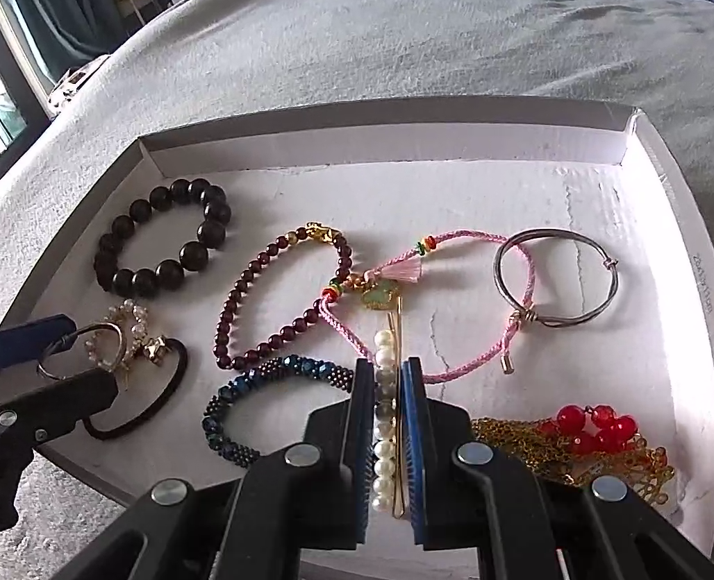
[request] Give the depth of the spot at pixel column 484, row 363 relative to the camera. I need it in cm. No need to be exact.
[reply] 14 cm.
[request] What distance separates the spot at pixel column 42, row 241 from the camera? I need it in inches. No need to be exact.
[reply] 10 in.
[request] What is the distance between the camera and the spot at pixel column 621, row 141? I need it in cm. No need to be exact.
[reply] 17 cm.
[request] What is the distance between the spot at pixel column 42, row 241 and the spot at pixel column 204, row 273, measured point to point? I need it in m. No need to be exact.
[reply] 0.19 m.
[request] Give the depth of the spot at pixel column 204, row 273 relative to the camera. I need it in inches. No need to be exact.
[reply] 8 in.
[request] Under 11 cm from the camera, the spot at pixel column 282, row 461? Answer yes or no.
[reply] Yes.
